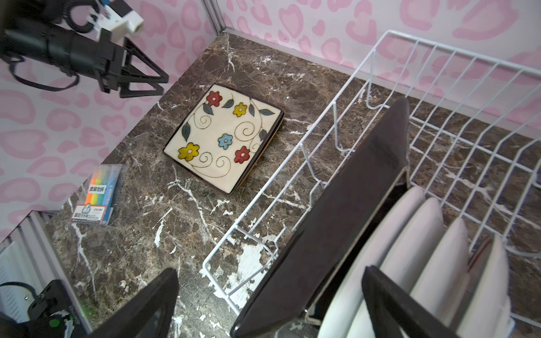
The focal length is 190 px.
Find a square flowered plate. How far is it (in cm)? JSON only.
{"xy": [218, 142], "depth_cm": 42.0}
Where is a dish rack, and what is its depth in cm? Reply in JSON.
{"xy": [489, 218], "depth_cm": 28.8}
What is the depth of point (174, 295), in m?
0.092
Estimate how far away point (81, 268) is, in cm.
40.3
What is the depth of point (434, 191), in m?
0.317
